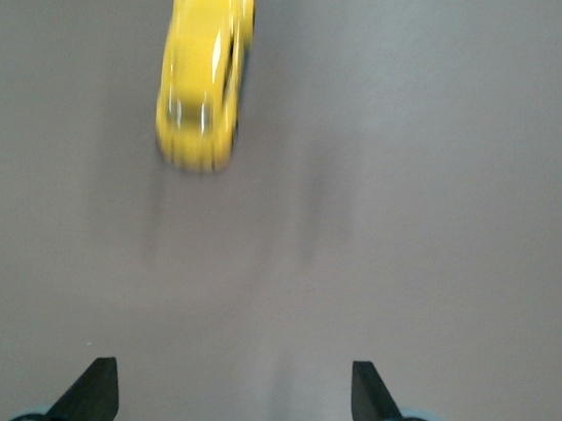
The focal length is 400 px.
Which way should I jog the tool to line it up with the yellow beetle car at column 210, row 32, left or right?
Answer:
Left.
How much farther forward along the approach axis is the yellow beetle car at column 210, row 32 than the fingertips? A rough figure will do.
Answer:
~5 cm.
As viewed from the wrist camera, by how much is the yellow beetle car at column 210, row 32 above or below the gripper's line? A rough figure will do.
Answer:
15 cm up.
